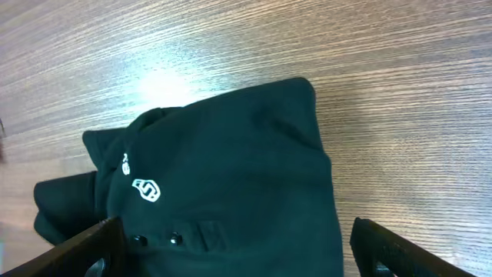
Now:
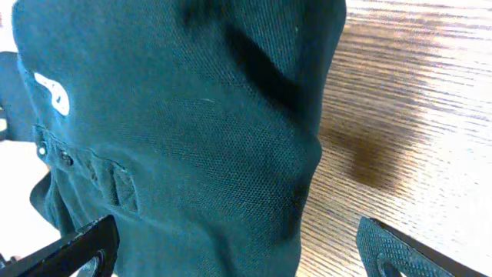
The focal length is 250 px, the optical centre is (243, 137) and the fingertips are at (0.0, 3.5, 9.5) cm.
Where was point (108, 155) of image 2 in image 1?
[194, 217]
